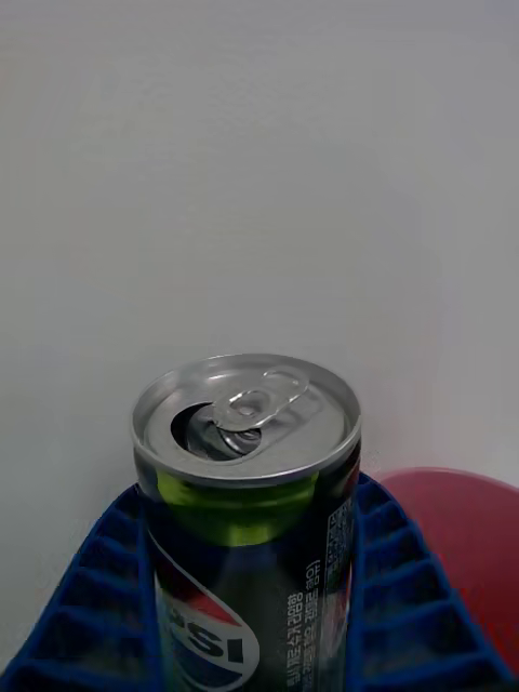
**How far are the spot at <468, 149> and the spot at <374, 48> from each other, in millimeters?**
101mm

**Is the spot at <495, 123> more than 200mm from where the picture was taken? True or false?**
true

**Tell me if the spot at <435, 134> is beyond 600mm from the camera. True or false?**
false

